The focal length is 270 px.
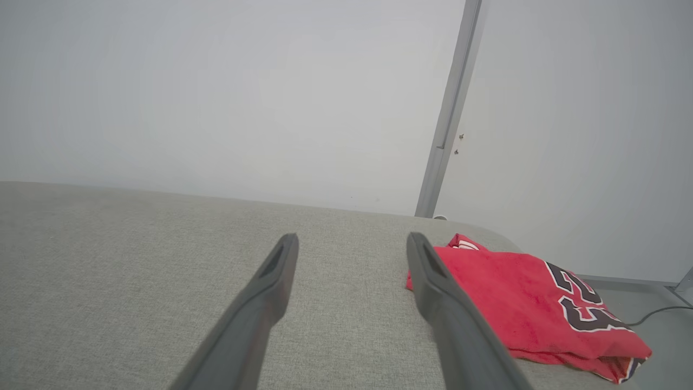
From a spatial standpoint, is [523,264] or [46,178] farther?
[46,178]

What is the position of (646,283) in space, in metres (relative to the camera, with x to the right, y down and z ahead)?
(1.061, 0.321, 0.895)

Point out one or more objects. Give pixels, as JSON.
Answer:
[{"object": "thin cable", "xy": [669, 307]}]

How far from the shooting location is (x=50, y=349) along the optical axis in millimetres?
207

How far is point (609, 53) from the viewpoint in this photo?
2.019ft

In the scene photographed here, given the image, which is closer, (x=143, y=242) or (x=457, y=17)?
(x=143, y=242)

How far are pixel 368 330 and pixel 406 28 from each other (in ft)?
1.767

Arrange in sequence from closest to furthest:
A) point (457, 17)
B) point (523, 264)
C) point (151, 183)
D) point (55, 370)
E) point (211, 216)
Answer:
point (55, 370) → point (523, 264) → point (211, 216) → point (457, 17) → point (151, 183)

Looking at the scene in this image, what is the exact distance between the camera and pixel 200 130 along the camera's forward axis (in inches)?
23.76

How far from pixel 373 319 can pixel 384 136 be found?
1.431 ft

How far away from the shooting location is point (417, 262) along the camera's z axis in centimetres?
9.1

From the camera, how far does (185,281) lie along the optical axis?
28.4 cm

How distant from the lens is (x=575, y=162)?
727 millimetres

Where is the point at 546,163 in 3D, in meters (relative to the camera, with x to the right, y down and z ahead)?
(0.550, -0.081, 0.727)

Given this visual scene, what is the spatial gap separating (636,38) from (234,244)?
0.979m

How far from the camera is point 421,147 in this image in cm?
63.1

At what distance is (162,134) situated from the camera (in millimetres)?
605

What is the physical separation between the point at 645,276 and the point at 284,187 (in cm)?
125.5
